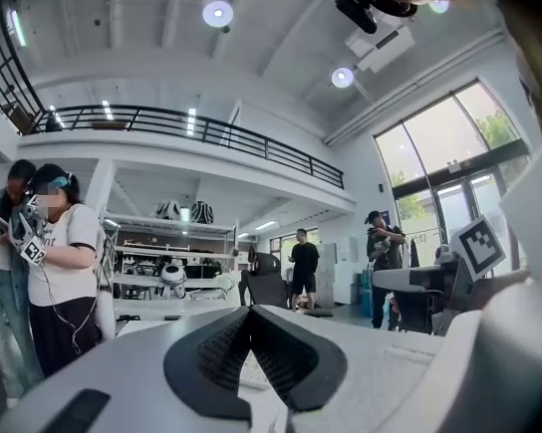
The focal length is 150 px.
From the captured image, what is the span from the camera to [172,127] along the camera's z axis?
2.129 m

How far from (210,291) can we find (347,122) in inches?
213.03

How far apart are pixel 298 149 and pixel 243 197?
1744mm

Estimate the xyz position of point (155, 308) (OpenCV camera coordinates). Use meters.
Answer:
(-1.571, 1.267, 1.497)

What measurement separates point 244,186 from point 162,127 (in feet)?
6.128

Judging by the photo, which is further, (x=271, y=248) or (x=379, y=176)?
(x=271, y=248)

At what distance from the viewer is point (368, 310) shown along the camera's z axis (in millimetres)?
2230

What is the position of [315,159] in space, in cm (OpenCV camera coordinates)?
(113.6, -144.2, 372.9)

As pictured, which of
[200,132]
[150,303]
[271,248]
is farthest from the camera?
[271,248]

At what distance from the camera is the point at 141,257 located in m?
4.449

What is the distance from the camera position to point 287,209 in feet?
14.012

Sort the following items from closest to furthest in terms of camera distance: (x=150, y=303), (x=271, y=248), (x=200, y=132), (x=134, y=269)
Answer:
1. (x=150, y=303)
2. (x=200, y=132)
3. (x=134, y=269)
4. (x=271, y=248)

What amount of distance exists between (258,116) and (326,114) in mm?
2680

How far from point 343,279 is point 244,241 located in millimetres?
3932

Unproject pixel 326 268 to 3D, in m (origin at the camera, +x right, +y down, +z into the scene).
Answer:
(1.522, 1.377, 3.880)

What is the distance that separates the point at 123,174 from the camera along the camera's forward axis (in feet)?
6.766

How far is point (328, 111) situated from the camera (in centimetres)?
449.8

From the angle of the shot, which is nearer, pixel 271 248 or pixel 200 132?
pixel 200 132

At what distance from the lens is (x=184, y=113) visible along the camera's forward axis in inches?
88.24

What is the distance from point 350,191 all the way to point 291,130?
2.289m

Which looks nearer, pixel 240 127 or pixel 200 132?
pixel 200 132

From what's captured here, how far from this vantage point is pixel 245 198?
140.07 inches

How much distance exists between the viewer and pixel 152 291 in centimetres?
331.9
